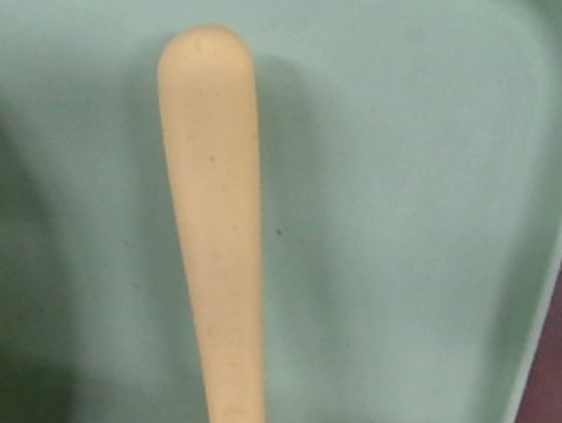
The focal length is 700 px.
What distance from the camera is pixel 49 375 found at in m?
0.19

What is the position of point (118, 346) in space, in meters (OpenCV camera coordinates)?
(-0.044, 0.037, 0.187)

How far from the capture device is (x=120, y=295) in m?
0.19

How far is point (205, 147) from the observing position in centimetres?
15.0

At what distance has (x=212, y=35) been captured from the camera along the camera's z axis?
0.15 m

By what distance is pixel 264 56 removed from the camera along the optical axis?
182mm

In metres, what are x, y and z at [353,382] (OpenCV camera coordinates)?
(0.020, 0.046, 0.185)

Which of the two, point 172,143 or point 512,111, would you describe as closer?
point 172,143

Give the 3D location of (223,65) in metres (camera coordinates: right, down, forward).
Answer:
(-0.012, -0.030, 0.149)

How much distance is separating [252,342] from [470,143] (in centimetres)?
7.7

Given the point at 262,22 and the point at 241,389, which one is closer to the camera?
the point at 241,389

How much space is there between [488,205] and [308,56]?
6.0 centimetres

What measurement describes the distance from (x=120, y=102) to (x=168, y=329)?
0.198 ft

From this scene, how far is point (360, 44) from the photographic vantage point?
0.18 metres

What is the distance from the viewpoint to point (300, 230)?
18.4cm

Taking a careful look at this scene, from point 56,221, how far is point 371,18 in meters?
0.10

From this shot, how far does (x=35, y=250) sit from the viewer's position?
18.6 cm

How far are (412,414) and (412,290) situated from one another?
0.113 feet

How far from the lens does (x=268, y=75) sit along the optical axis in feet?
0.60

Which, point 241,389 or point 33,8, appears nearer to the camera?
point 241,389
